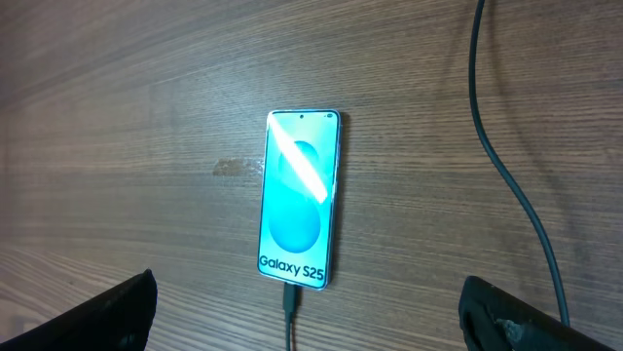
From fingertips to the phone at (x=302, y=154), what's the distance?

Approx. 18.2 centimetres.

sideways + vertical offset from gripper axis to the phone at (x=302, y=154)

Left by 0.6 centimetres, then down by 2.5 centimetres.

